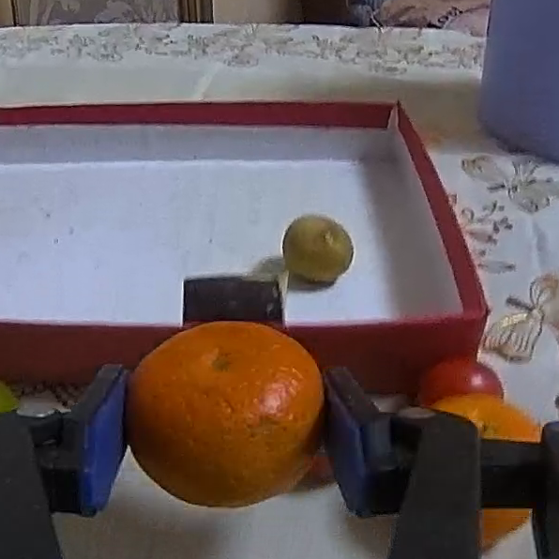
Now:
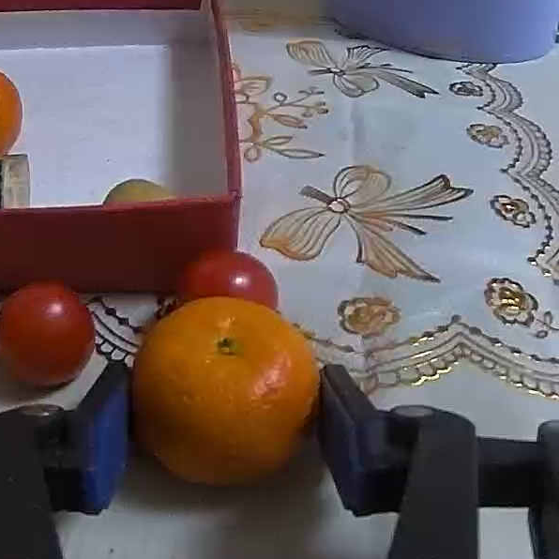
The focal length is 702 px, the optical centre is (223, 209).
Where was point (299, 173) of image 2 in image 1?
[500, 285]
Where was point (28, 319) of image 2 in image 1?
hidden
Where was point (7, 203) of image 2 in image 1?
[286, 318]
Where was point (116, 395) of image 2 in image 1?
on the gripper
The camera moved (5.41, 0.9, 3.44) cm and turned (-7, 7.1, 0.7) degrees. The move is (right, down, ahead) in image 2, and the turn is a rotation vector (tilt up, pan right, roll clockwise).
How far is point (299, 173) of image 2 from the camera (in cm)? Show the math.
In image 1: (500, 285)
Lens distortion: too large to triangulate
Estimated depth ≈ 26.2 cm
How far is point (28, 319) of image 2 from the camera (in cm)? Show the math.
In image 1: hidden, so can't triangulate
Estimated depth ≈ 16.6 cm
